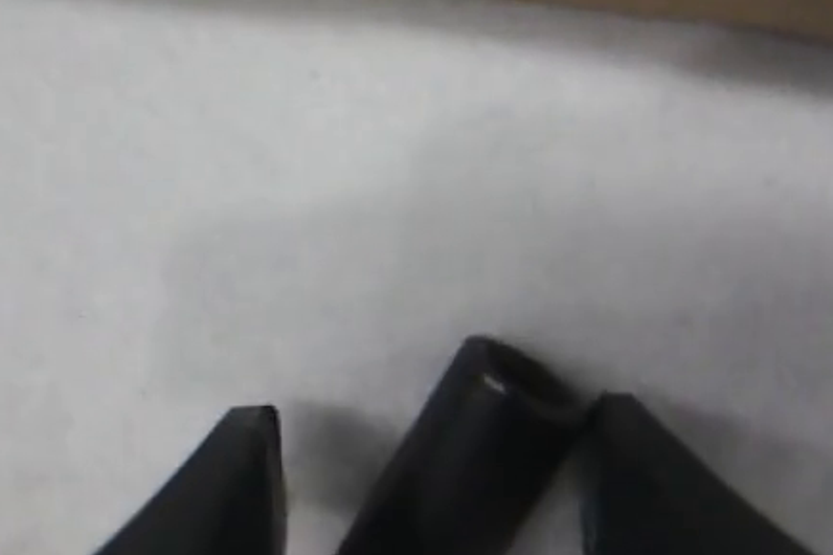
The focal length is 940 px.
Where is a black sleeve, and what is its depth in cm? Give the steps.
Pixel: (452, 498)
Edges: (392, 458), (516, 534)
Apparent size = sqrt((516 - 392)**2 + (534 - 458)**2) = 145 px
True size ~ 1.7 cm
Distance = focal length * true size / apparent size = 940 * 1.7 / 145 = 11.0 cm
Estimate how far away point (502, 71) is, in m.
0.120
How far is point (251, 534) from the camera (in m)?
0.095
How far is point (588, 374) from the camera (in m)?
0.120
